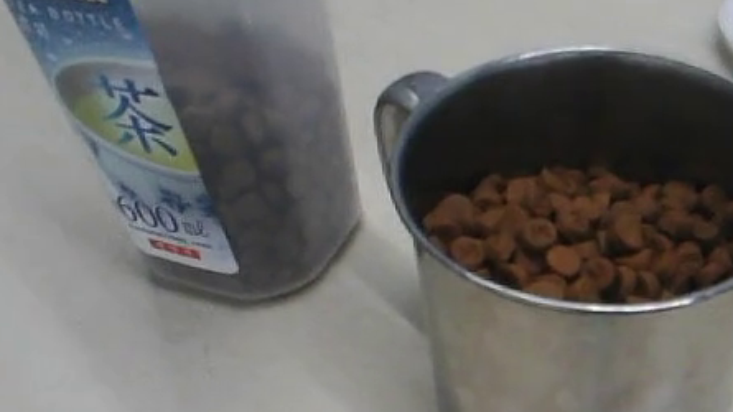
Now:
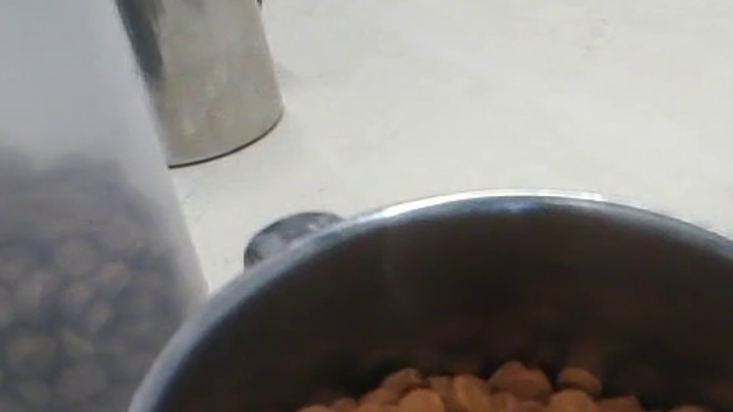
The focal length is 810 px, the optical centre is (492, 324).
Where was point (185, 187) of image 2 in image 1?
hidden
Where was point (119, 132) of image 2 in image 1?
[320, 0]
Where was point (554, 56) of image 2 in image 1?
out of view
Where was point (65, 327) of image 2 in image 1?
[289, 143]
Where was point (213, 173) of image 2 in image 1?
hidden
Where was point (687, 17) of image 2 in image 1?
out of view
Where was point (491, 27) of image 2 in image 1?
out of view
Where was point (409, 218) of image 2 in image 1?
[557, 50]
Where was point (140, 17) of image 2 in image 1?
out of view
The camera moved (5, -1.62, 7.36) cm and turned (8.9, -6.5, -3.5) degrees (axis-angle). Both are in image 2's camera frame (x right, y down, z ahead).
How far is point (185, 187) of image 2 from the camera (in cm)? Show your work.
Same point in image 1: hidden, so can't triangulate
Depth by eye ≈ 28.4 cm
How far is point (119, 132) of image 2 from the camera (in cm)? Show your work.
Same point in image 1: (320, 0)
Lens distortion: small
Without the rotation = (320, 0) rotated by (-8.9, 6.5, 3.5) degrees = (435, 136)
Disparity in x = 435 − 119 = 316 px
Pixels from centre = 435 − 492 = -57 px
Depth = (focal length × move right − pixels from centre × move ahead) ÷ disparity = (810 × 5 − (-57) × 7.36) ÷ 316 = (4050 − (-419.52)) ÷ 316 = 4469.52 ÷ 316 = 14.1 cm
